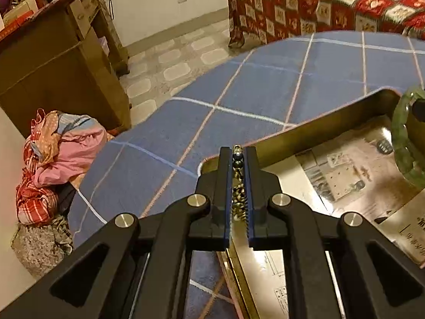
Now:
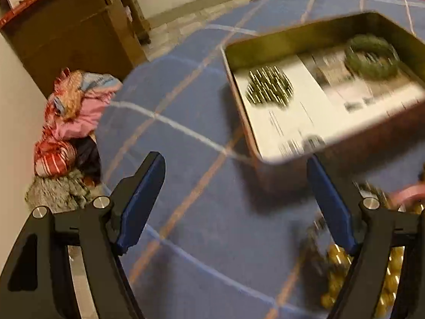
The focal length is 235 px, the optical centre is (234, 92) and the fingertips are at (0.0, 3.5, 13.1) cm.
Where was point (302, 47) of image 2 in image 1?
[301, 144]
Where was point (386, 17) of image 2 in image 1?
[401, 95]
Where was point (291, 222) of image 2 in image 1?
out of view
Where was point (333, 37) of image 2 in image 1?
[339, 126]
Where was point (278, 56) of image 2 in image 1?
[270, 158]
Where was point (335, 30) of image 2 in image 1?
[341, 120]
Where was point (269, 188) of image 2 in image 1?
out of view
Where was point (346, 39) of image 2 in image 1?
[356, 126]
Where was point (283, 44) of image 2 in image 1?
[277, 147]
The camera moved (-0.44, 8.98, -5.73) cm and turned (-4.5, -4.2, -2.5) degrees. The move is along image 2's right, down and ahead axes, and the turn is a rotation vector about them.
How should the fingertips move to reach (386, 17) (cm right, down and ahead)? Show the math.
In image 1: (401, 95)
Lens distortion: too large to triangulate
Estimated depth: about 22.7 cm
Right of the camera: about 18.1 cm
Down from the camera: about -9.0 cm
From the fingertips = (right, down, depth) - fingertips = (18.1, -9.0, 22.7) - (0.0, 3.5, 13.1) = (18.1, -12.5, 9.6) cm
Would the fingertips close on that exact spot? no
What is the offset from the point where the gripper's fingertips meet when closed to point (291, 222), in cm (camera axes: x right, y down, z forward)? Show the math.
In image 1: out of view, so can't triangulate
Estimated depth: about 14.1 cm
Right of the camera: about 3.9 cm
Down from the camera: about 8.9 cm
From the fingertips = (right, down, depth) - fingertips = (3.9, 8.9, 14.1) - (0.0, 3.5, 13.1) = (3.9, 5.4, 1.0) cm
Would the fingertips close on that exact spot? no
